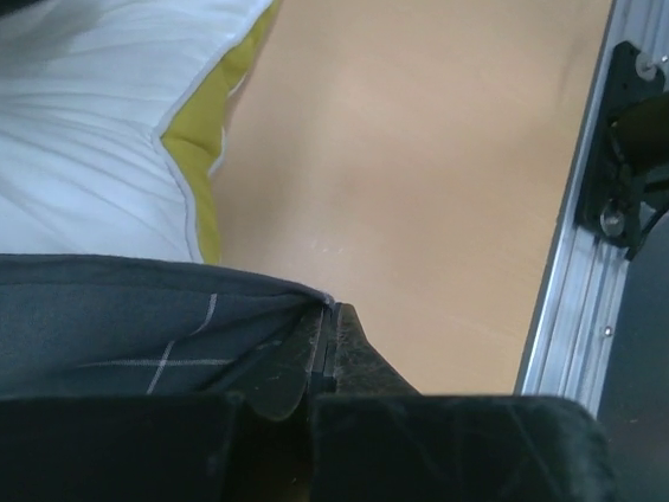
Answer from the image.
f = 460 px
<question>Point to a pillow.</question>
<answer>(76,123)</answer>
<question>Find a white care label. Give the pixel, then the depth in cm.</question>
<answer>I can't see the white care label here.</answer>
<question>In terms of distance from the camera, does the spot at pixel (413,171) exceed the spot at pixel (637,102)? Return a boolean.</question>
<answer>false</answer>
<question>I want to know how far the spot at pixel (406,232) is from the camera. Answer in cm.</question>
<answer>approximately 32.7cm</answer>
<question>Compute the norm of the vector from the aluminium rail at pixel (573,277) to the spot at pixel (261,181). Answer in cm.</question>
<answer>approximately 28.0cm</answer>
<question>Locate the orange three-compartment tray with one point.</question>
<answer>I can't find the orange three-compartment tray in this picture.</answer>
